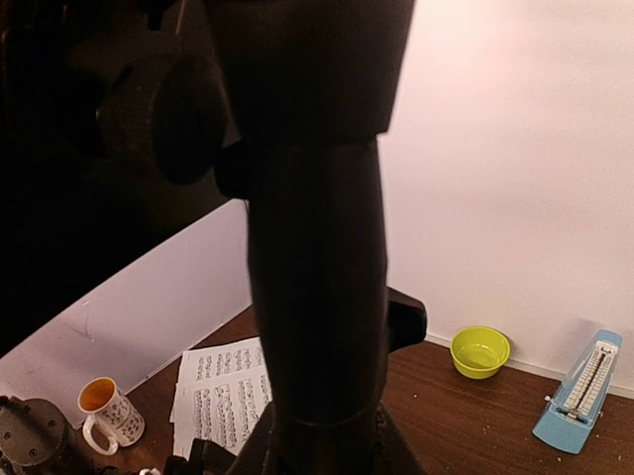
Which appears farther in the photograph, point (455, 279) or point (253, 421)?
point (455, 279)

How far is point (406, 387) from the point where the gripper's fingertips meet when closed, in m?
0.537

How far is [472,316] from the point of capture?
1.943ft

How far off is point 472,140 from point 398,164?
143 mm

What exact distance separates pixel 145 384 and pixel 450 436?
63.1 cm

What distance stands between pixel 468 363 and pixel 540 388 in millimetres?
151

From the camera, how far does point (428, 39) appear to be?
1.440 feet

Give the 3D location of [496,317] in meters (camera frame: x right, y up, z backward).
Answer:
(0.326, -0.152, -0.557)

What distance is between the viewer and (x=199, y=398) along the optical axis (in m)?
0.592

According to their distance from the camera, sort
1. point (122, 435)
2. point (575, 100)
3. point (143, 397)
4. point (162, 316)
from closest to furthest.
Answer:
point (575, 100) < point (122, 435) < point (143, 397) < point (162, 316)

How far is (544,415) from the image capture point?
1.269 ft

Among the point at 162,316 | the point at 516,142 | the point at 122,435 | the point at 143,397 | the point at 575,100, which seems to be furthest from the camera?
the point at 162,316

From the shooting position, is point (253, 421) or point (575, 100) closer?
point (575, 100)

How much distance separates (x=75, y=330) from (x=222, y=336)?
0.349m

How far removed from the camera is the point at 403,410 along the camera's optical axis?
51.3 cm

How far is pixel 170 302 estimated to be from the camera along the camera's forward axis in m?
0.736

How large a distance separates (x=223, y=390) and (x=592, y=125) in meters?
0.778

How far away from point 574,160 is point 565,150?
19 millimetres

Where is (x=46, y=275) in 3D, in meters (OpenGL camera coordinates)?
(-0.060, -0.009, -0.055)

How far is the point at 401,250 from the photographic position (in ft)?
2.118

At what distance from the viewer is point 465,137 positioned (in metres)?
0.476

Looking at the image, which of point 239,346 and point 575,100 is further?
point 239,346

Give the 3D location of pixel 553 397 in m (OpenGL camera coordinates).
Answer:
(0.378, -0.265, -0.415)

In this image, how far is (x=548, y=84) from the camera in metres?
0.357

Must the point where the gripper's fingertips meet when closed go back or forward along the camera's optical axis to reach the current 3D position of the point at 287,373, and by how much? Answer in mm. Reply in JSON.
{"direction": "back", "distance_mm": 35}

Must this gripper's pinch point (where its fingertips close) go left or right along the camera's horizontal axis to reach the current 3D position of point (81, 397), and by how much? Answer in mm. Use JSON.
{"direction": "left", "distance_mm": 440}

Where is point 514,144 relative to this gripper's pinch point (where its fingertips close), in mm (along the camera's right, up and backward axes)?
(282, 188, -335)
